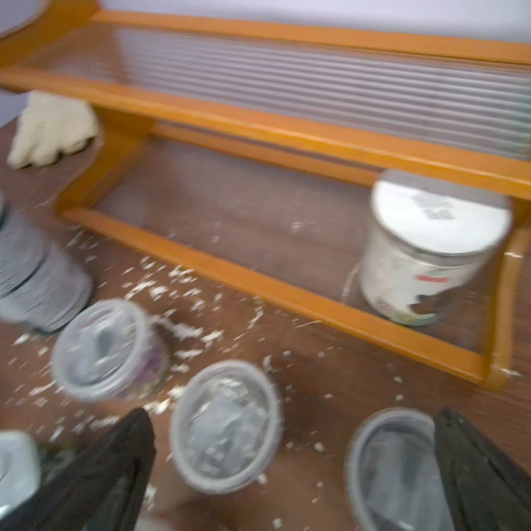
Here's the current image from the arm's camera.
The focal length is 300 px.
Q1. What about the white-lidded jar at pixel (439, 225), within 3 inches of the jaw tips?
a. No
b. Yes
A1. a.

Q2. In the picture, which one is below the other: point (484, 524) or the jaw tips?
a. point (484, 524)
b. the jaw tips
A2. a.

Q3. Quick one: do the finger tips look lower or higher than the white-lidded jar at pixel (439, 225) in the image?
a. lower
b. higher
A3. a.

